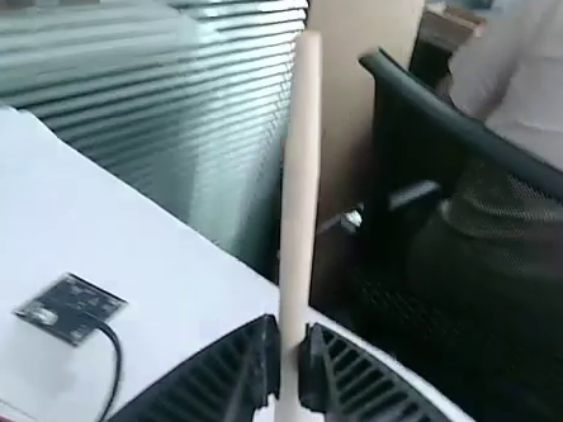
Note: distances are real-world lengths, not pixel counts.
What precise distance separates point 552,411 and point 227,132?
0.785 m

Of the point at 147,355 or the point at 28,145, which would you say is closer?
the point at 147,355

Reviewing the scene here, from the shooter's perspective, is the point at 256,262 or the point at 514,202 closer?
the point at 514,202

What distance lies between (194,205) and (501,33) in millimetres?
729

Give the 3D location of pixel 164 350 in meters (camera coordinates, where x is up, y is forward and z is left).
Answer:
(-0.114, 0.467, 0.095)

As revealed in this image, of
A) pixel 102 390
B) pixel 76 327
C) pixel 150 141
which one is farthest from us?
pixel 150 141

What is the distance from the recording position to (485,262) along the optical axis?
675 mm

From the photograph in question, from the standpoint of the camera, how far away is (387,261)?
807 millimetres

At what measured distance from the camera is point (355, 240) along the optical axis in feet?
2.853

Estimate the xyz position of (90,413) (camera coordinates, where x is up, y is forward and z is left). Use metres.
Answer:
(-0.144, 0.408, 0.135)

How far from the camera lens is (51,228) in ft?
1.842

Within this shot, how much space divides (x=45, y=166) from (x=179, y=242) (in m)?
0.182

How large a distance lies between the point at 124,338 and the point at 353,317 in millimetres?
442

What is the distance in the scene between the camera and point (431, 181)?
69.9 centimetres

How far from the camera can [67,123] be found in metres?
0.870

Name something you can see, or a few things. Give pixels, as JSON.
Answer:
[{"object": "wooden chopstick", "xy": [298, 190]}, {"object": "black chair", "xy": [464, 150]}]

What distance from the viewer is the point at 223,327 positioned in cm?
50.1

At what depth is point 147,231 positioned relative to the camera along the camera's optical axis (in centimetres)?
58.8
